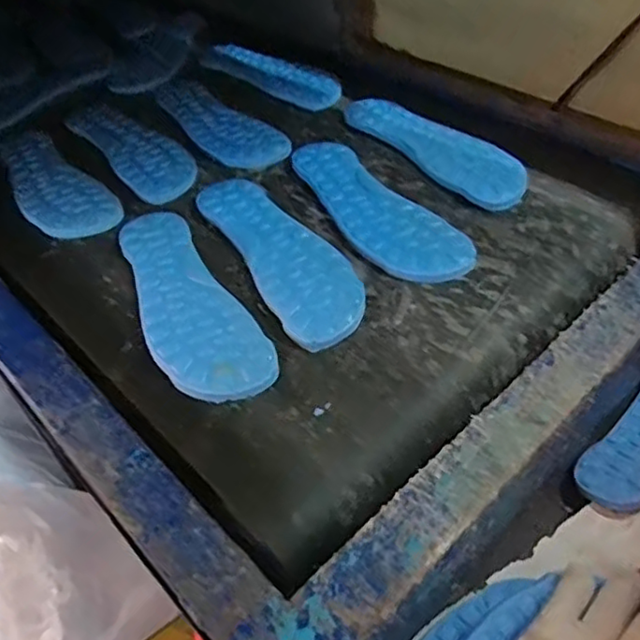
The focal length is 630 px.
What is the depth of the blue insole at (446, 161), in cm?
66.1
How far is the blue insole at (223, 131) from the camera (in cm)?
74.4
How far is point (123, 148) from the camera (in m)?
0.712
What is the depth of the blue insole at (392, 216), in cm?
59.5
